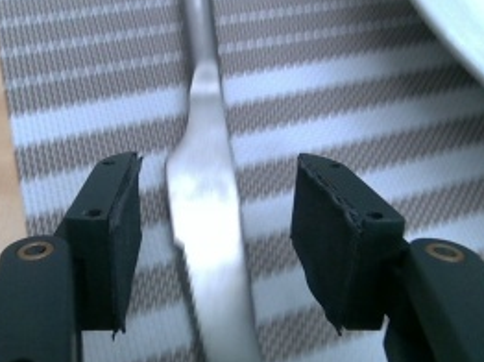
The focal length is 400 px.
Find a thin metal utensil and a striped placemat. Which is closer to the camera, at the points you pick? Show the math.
Thin metal utensil: at (202, 172), depth ≈ 12.3 cm
Striped placemat: at (348, 87), depth ≈ 14.4 cm
Compare the depths: 12.3 < 14.4
Closer to the camera: thin metal utensil
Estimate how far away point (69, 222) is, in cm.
7.3
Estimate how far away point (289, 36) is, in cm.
15.0
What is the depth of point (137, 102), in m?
0.131
